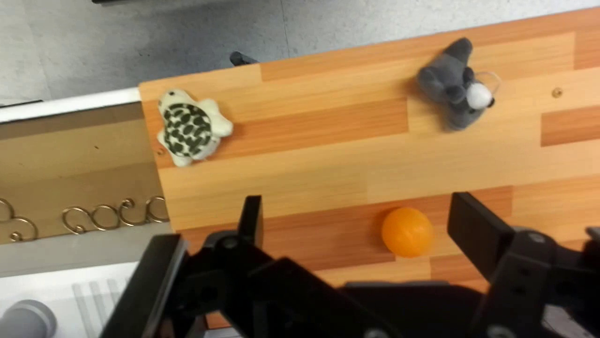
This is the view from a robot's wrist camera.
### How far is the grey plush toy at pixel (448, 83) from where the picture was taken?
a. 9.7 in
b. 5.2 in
a. 9.7 in

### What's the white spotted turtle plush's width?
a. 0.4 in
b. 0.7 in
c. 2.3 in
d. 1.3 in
c. 2.3 in

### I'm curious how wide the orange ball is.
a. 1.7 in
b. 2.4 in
a. 1.7 in

